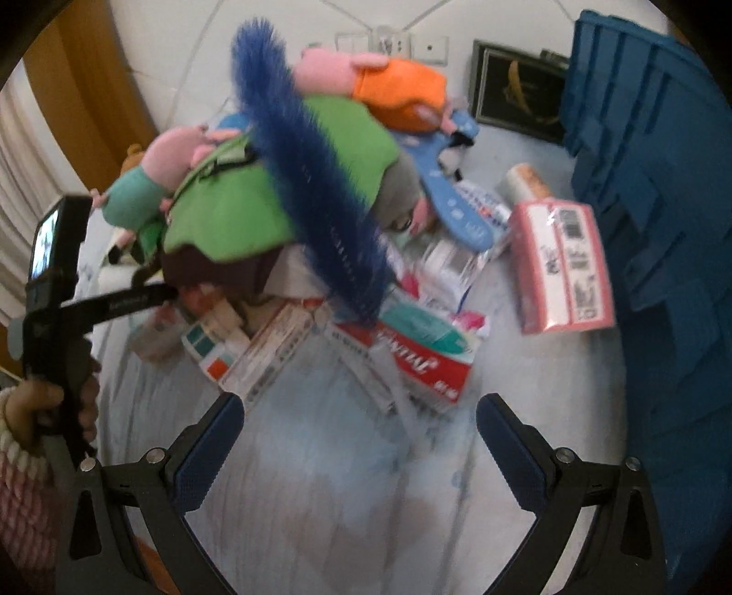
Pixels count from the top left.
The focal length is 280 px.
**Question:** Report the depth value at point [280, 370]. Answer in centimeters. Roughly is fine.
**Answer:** about 23 centimeters

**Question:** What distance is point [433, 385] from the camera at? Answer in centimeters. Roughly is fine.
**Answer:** about 18 centimeters

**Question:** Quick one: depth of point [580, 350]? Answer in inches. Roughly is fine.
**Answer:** about 8 inches

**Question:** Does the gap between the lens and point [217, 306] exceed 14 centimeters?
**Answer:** yes

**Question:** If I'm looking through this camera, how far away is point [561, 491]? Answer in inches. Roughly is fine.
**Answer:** about 2 inches

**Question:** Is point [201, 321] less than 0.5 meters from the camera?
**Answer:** yes

